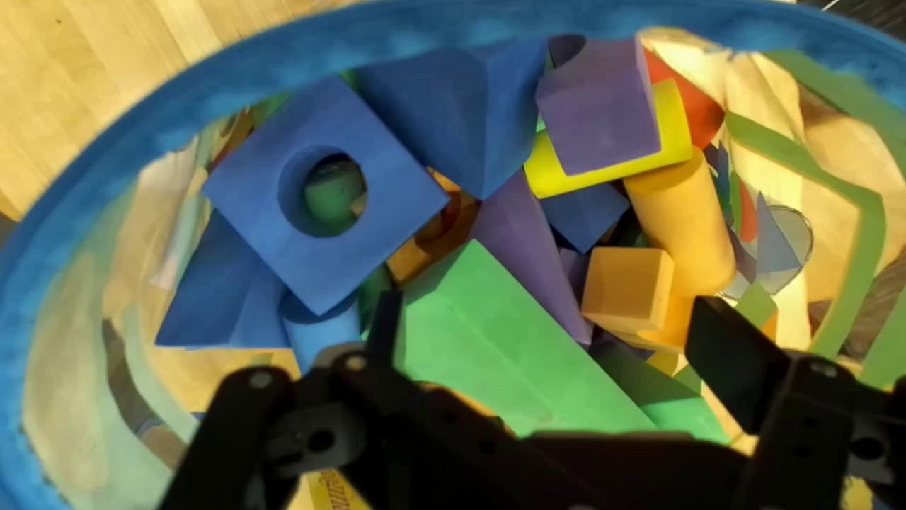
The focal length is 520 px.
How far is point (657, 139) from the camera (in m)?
0.198
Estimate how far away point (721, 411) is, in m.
0.264
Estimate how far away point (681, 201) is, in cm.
24.2
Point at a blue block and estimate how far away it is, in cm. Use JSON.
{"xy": [322, 125], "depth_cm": 22.2}
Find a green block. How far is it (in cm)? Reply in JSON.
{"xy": [485, 346], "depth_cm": 21.8}
